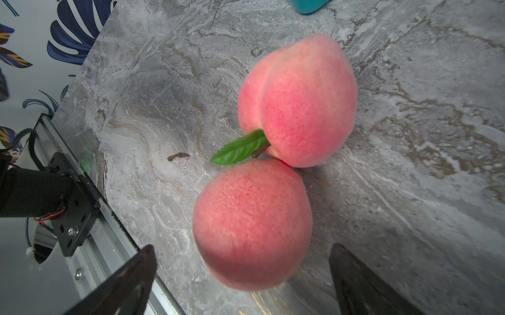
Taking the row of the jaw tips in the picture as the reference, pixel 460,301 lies below it.
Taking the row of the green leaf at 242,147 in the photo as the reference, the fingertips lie below it.
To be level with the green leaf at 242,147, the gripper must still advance 4 cm.
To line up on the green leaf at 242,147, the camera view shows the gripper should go up.
